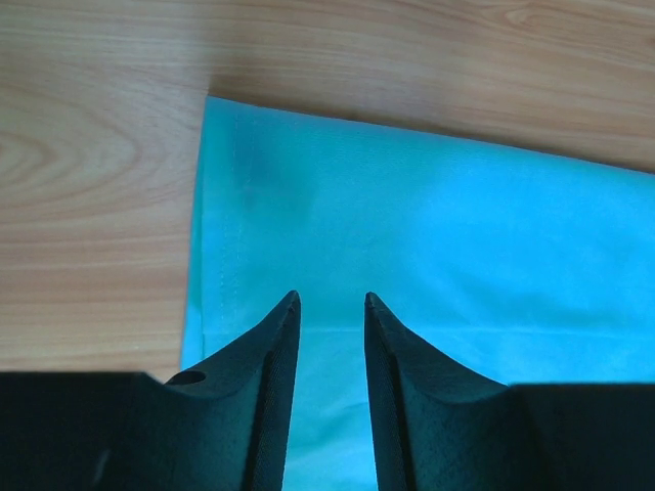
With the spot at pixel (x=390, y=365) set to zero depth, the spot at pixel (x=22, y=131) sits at 6.3 cm.
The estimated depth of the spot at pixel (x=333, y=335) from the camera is 23.4 cm.
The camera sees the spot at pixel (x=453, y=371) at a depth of 8.0 cm.
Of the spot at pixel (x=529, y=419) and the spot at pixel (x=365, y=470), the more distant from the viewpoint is the spot at pixel (x=365, y=470).
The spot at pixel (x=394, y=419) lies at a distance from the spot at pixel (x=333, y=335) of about 16.5 cm.
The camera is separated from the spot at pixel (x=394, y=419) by 7.1 cm.
